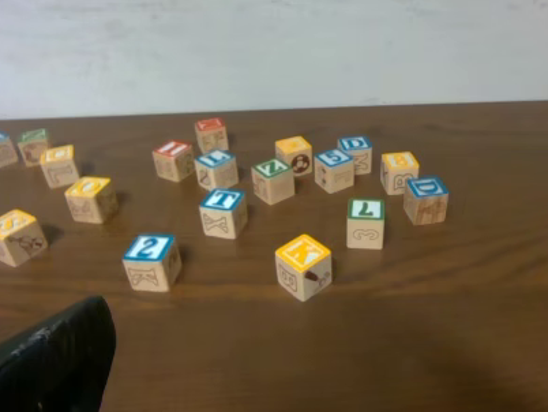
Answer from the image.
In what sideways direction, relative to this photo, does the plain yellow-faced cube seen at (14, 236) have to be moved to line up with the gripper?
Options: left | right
right
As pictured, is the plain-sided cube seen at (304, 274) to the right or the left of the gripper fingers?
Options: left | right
left
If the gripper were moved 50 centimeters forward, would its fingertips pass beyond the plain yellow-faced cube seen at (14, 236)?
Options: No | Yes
Yes
